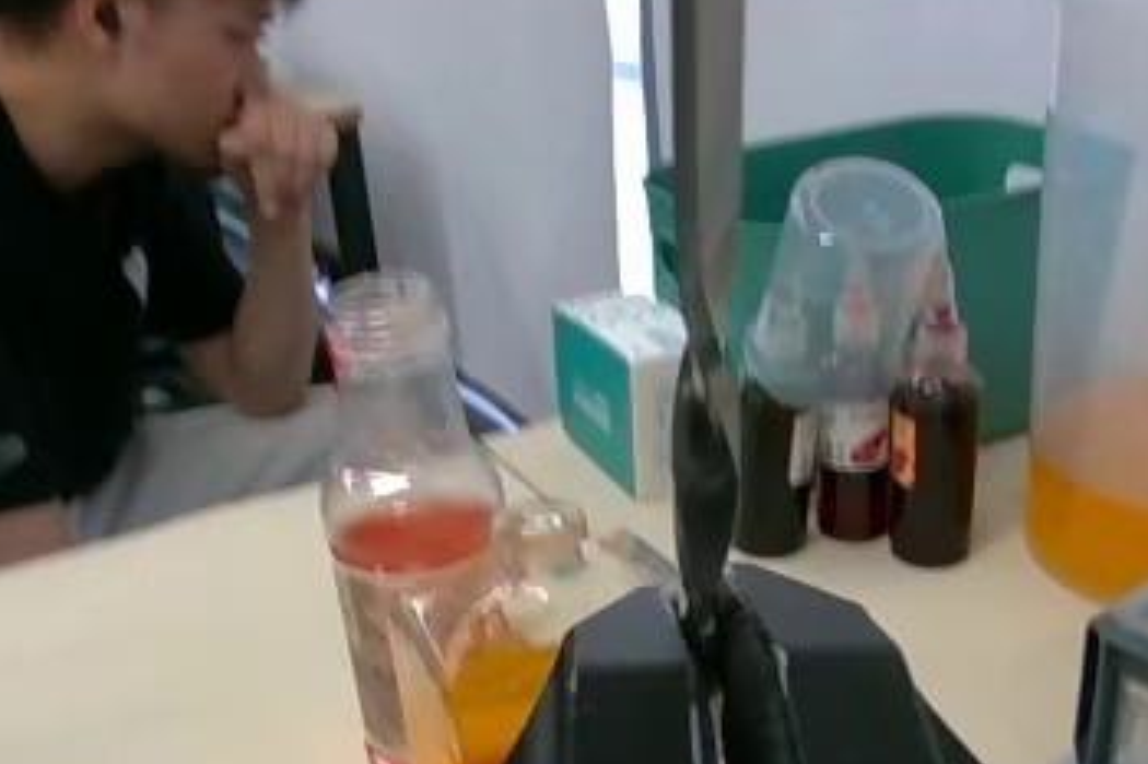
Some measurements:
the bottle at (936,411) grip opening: 1.6 in
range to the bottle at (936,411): 23.1 in
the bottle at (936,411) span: 5.7 in
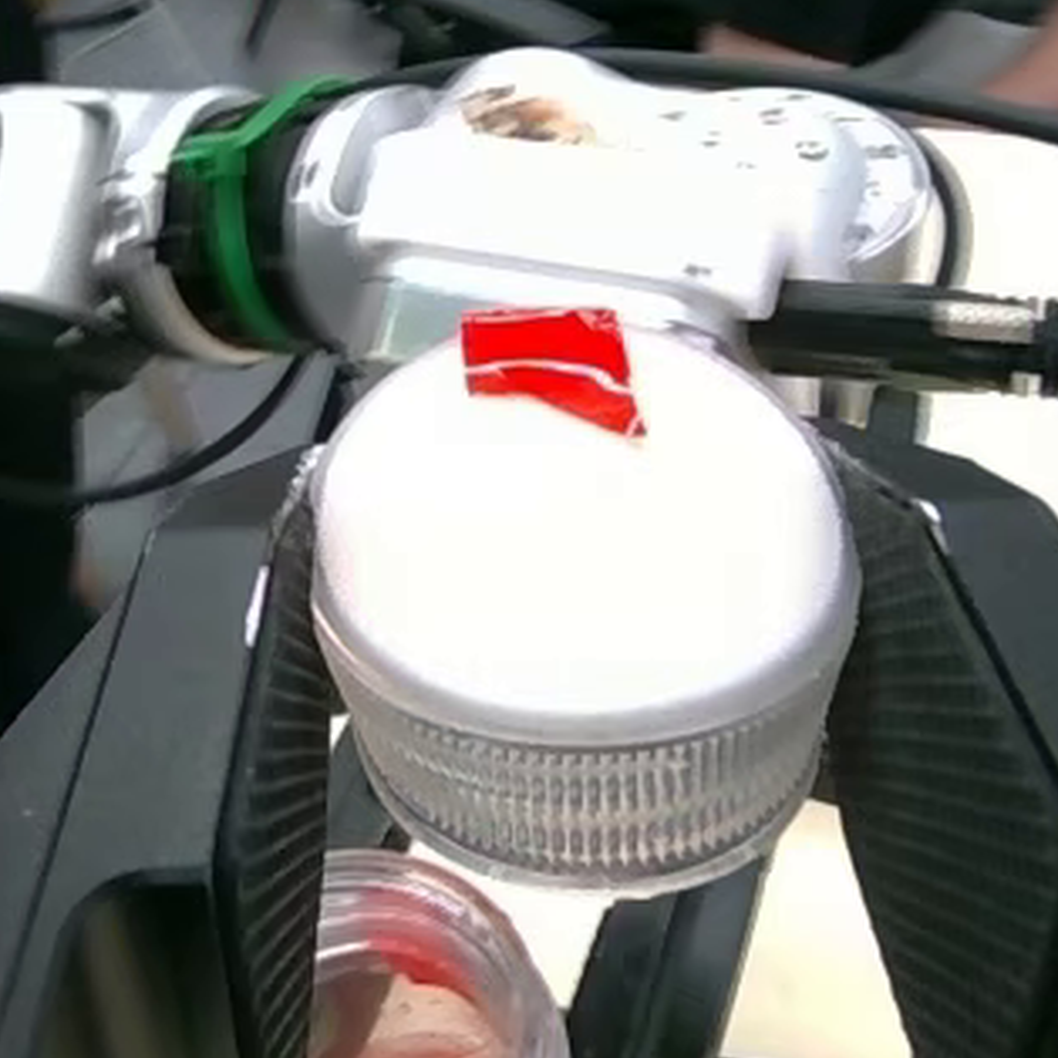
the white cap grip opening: 1.2 in
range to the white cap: 3.0 in
